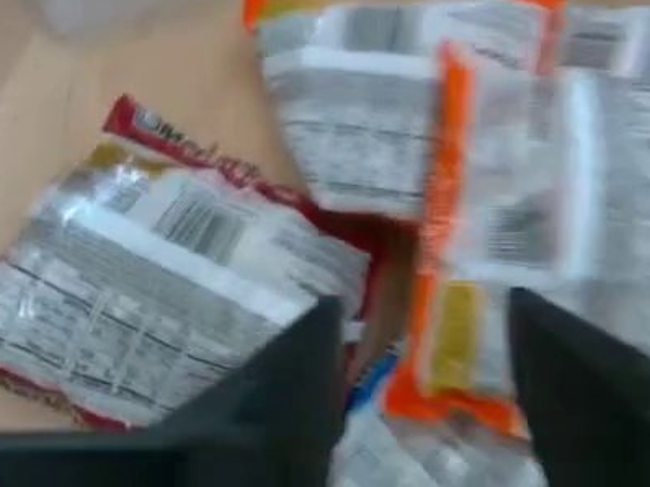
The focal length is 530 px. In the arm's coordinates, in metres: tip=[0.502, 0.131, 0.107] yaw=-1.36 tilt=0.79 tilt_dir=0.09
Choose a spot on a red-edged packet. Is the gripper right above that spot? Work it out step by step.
Red-edged packet: at (151, 281)
Where the gripper would land: (362, 397)
Offset right in the picture ≈ -0.079 m
Offset up in the picture ≈ 0.034 m
Picture right, in the arm's axes = (cos(yaw), sin(yaw)) = (cos(-1.36), sin(-1.36)) = (0.209, -0.978)
Picture up, in the arm's axes = (-sin(yaw), cos(yaw)) = (0.978, 0.209)
Move = offset right × picture right + offset up × picture up = -0.079 × (0.209, -0.978) + 0.034 × (0.978, 0.209) = (0.017, 0.084) m
Target = tip + move = (0.502, 0.131) + (0.017, 0.084) = (0.519, 0.215) m
Length of the move = √(0.017² + 0.084²) = 0.086 m
Lined up (within 0.02 m)? 0.086 ≥ 0.02, so no
